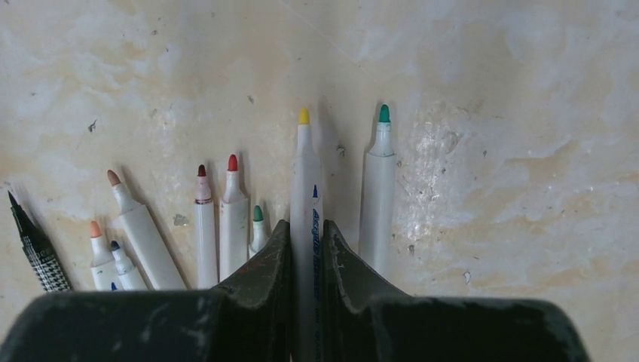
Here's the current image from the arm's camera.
Question: Work out how far the white pen @ 145,239 is from the camera's viewpoint. (in centimeters) Number only.
Answer: 15.2

Question: In this image, how far are the gripper's fingertips from the black pen @ 38,250, in centimeters? Number only.
Answer: 13.9

Question: Should the TCP slide left or right to align with the white pen @ 145,239?
Answer: left

